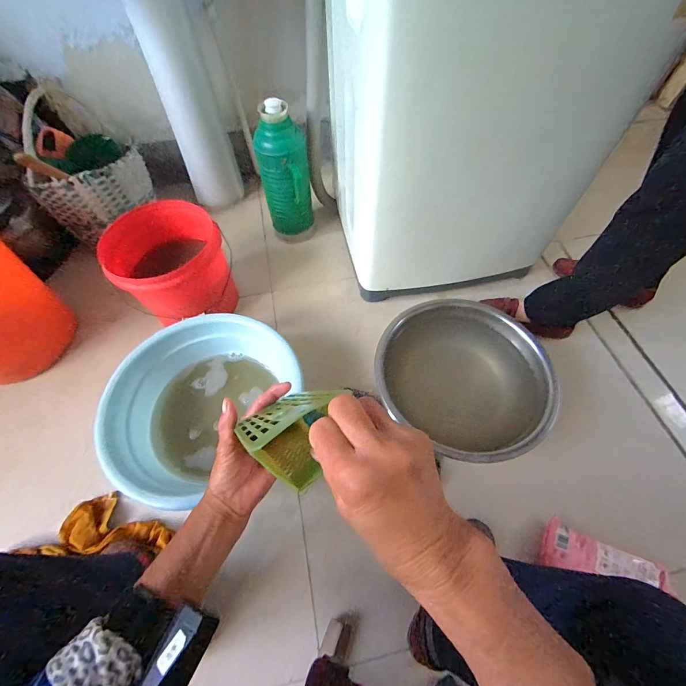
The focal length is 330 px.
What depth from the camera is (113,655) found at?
24.4 cm

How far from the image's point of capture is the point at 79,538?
590mm

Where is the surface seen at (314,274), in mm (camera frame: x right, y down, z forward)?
(-83, -201, 956)

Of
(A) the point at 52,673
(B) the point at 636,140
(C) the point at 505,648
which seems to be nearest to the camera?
(C) the point at 505,648

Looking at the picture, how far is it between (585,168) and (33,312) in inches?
47.47

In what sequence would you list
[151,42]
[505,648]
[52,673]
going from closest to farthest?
[505,648] → [52,673] → [151,42]

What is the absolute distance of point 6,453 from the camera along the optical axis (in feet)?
2.34

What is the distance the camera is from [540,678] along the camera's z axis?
0.532 ft

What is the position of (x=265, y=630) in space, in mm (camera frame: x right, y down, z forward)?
(-131, 485, 553)

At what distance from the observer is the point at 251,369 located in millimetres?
757

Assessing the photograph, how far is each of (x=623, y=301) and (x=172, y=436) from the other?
3.221 feet

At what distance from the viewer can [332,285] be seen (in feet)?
3.05

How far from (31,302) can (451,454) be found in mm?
925

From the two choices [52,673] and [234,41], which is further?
[234,41]

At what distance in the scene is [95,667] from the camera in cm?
23.8

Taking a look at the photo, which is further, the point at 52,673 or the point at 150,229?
the point at 150,229

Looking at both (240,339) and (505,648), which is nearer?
(505,648)

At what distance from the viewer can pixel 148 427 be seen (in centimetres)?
67.3

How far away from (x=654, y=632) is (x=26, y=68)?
4.883ft

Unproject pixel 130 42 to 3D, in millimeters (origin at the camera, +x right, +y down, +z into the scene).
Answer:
(-569, -805, 877)

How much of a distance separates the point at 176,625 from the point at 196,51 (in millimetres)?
1098

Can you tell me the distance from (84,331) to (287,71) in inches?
37.90

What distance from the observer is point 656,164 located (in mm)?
519
